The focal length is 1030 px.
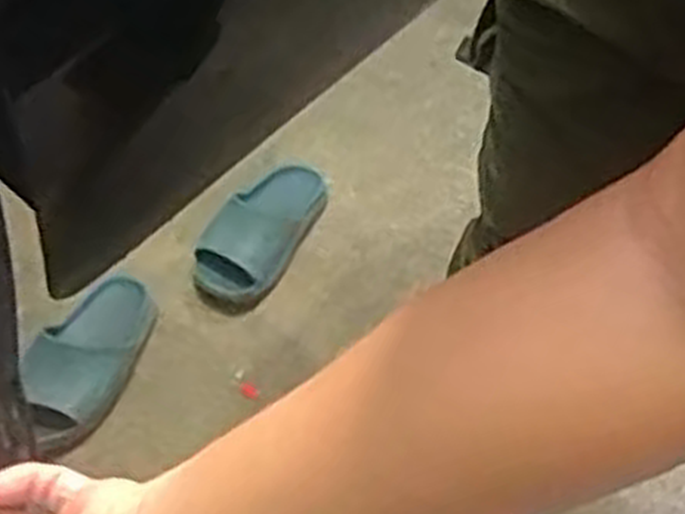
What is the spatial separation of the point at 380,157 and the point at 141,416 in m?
0.55

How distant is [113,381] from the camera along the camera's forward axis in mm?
1229

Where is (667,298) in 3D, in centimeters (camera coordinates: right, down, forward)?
(9.3, 1.2, 28.7)

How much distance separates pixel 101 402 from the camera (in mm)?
1213

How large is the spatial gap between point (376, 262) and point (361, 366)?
3.359ft

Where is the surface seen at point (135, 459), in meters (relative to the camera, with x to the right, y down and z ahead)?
(-0.237, 0.233, 1.200)

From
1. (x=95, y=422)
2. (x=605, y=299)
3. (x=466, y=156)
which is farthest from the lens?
(x=466, y=156)

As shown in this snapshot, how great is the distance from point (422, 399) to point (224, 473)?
101mm

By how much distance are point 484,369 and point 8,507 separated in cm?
28.5

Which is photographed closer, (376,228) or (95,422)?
(95,422)

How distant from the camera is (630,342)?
29.4cm

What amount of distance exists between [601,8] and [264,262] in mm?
807

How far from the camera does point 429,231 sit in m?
1.42

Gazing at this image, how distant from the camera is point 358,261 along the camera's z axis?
4.529ft

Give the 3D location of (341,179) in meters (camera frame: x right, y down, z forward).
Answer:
(-0.001, -0.112, 1.510)

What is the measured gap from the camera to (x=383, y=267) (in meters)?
1.38

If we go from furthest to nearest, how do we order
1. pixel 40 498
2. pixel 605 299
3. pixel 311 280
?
pixel 311 280 > pixel 40 498 > pixel 605 299

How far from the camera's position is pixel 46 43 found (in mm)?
620

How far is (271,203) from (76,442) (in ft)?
1.32

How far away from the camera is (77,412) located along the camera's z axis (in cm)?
119.1

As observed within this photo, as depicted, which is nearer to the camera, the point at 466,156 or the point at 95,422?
the point at 95,422

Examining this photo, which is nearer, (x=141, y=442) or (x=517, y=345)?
(x=517, y=345)

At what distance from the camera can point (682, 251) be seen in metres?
0.28
